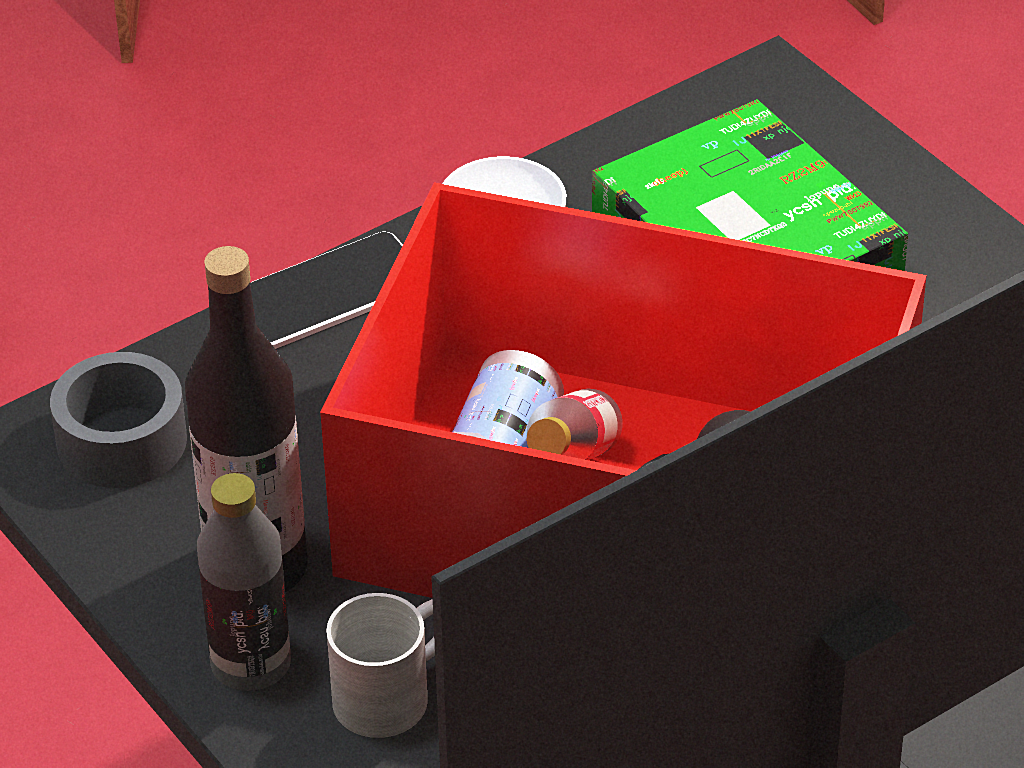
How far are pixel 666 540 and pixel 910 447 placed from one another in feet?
0.603

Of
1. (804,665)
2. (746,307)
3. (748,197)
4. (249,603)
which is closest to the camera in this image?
(804,665)

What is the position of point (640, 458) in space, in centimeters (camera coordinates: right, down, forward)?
(9.8, 5.7, 248.9)

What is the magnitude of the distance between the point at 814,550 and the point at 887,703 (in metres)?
0.155

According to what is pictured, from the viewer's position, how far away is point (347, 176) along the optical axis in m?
3.934

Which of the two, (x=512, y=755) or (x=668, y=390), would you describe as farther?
(x=668, y=390)

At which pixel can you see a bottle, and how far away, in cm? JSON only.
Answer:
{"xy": [245, 410], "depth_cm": 226.1}

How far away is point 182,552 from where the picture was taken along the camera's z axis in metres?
2.428

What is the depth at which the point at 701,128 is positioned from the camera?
105.59 inches

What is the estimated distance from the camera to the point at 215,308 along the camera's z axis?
7.303ft

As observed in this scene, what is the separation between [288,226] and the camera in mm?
3869

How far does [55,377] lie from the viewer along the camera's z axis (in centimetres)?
368.7

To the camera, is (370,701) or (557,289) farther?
(557,289)

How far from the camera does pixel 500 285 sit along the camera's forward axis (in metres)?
2.513

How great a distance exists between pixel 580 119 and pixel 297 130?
0.349 meters

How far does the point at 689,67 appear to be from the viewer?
407.8 centimetres

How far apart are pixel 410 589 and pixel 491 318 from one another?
0.257 m

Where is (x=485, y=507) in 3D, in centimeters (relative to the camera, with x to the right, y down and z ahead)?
(-1.9, 8.8, 230.7)
